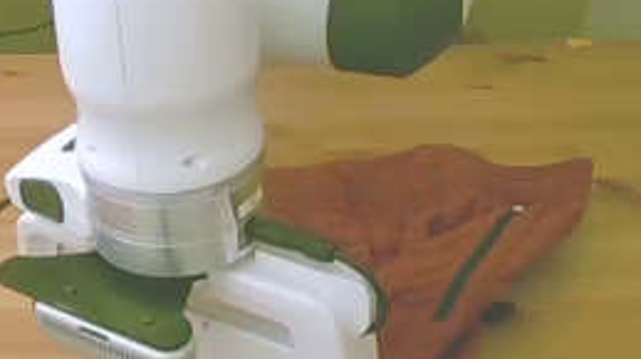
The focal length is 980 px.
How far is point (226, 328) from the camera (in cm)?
46.8
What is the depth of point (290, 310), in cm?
43.4
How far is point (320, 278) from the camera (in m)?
0.43
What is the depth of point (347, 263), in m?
0.42
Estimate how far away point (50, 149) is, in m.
0.50
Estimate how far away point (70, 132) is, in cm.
51.4
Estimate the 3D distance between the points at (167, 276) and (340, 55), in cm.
13.1
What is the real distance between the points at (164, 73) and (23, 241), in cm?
17.8
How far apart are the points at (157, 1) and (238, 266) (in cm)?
13.8
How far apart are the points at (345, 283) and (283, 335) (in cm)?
4.3
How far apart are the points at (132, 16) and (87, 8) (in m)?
0.02
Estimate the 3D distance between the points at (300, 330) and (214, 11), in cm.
15.1
